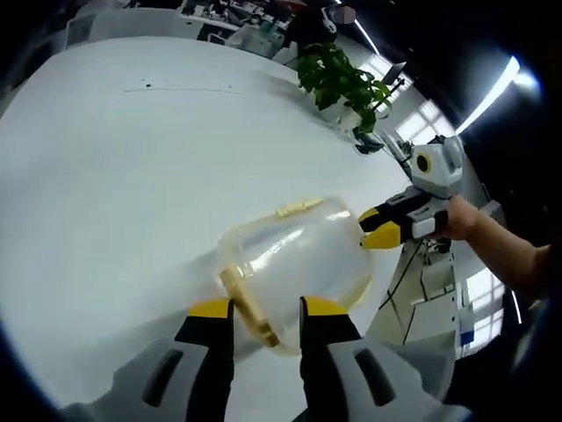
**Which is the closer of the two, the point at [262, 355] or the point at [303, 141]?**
The point at [262, 355].

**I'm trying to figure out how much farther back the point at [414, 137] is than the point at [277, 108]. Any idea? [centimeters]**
348.9 centimetres.

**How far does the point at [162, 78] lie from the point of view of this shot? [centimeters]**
27.1 centimetres.

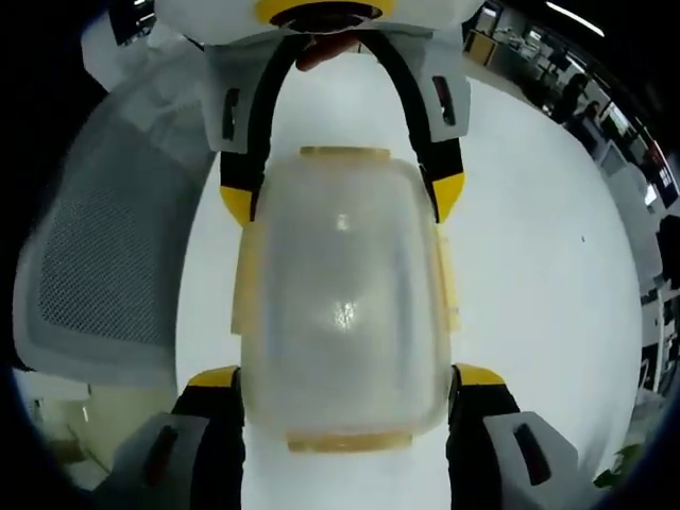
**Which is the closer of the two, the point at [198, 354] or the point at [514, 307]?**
The point at [198, 354].

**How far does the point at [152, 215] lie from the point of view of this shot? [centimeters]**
17.3 centimetres.

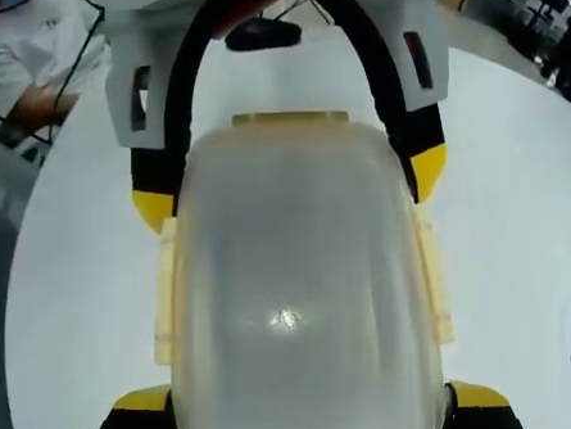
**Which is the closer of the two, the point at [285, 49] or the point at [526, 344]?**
The point at [526, 344].

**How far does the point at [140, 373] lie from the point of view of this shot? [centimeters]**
14.2 centimetres.

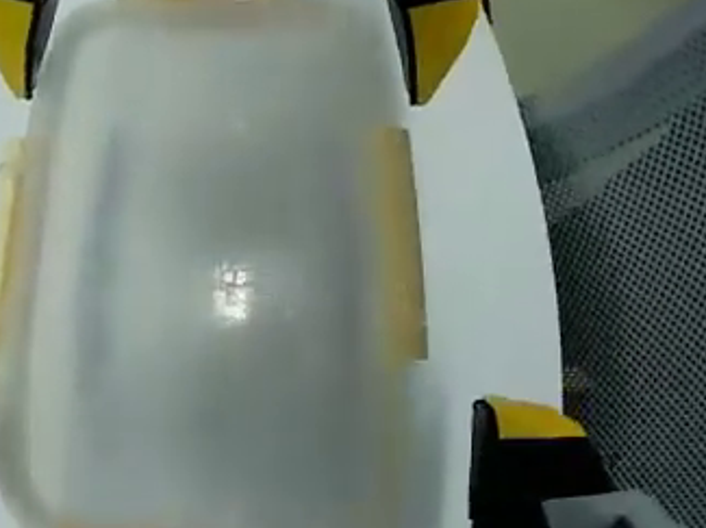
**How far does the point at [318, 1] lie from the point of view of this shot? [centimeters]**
21.5 centimetres.

